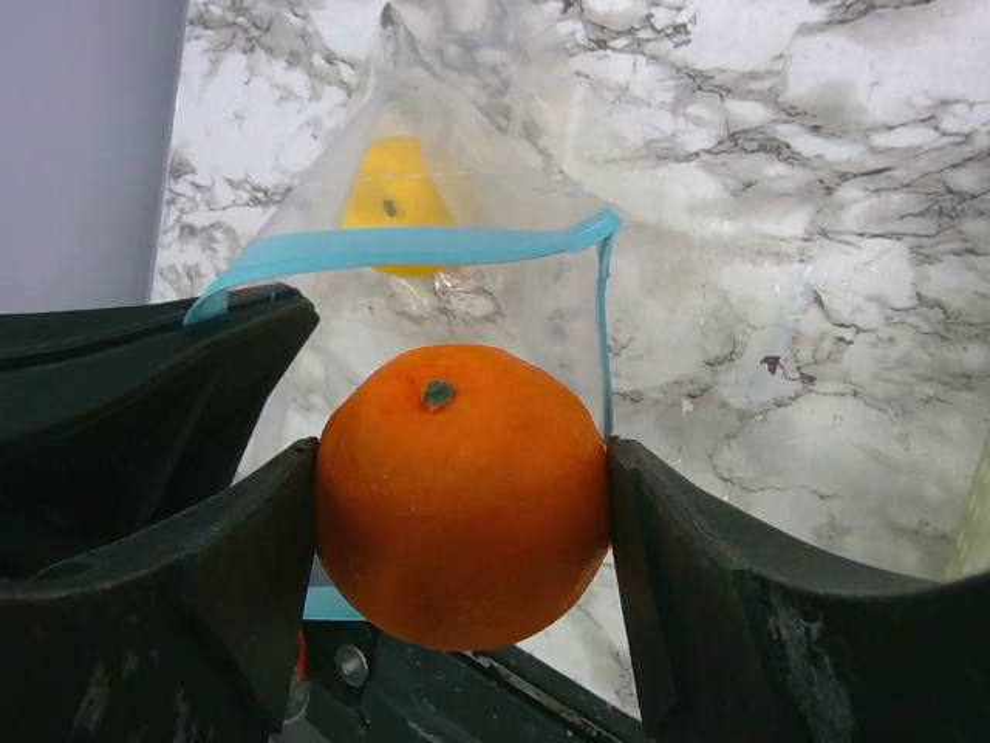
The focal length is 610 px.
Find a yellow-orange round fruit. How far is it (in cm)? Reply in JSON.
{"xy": [461, 475], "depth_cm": 11.8}
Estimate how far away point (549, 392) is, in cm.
13.6
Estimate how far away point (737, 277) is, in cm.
29.4
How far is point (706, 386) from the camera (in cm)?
30.4
